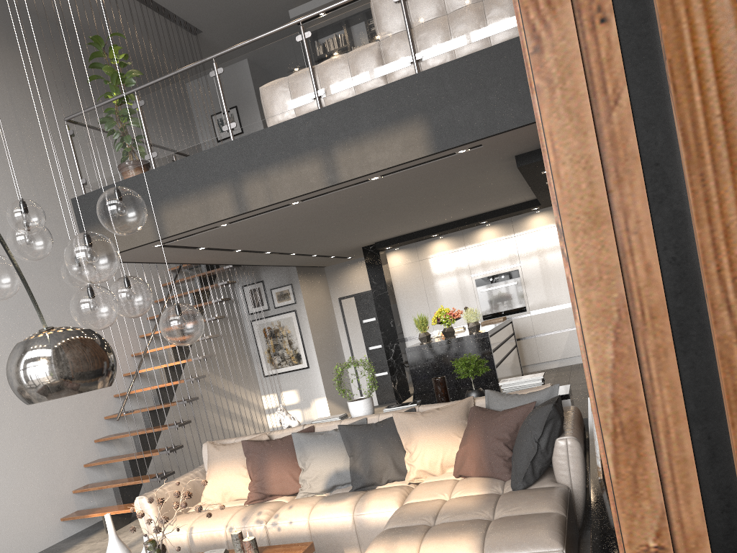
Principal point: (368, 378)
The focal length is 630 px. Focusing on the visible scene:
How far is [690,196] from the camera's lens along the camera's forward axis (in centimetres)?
54

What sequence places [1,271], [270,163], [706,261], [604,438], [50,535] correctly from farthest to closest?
1. [50,535]
2. [270,163]
3. [1,271]
4. [604,438]
5. [706,261]

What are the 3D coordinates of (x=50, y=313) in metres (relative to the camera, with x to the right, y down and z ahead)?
(-3.50, -0.72, 6.95)

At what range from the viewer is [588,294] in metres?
0.59

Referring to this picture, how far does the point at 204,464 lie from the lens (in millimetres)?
5319

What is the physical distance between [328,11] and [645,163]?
9427 millimetres

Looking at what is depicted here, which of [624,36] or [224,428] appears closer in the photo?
[624,36]

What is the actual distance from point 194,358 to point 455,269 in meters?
4.25

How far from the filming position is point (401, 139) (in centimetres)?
484

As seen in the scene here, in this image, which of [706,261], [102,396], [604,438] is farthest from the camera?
[102,396]

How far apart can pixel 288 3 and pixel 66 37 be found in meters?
2.91

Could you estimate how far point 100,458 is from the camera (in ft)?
23.8

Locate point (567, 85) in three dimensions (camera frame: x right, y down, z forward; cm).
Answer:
(18, -26, 56)

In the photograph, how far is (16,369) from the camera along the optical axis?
1877 millimetres

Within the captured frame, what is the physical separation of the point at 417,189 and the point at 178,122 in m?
2.24

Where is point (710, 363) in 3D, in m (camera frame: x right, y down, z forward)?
(0.31, -0.01, 0.57)

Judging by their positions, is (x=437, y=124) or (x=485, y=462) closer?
(x=485, y=462)

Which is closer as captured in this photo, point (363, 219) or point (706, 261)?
point (706, 261)

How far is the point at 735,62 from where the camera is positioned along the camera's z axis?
520 millimetres

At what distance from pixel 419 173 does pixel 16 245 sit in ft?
10.7

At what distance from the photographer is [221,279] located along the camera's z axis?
10.3m

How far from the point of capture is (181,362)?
24.6ft

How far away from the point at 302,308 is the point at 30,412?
4789mm
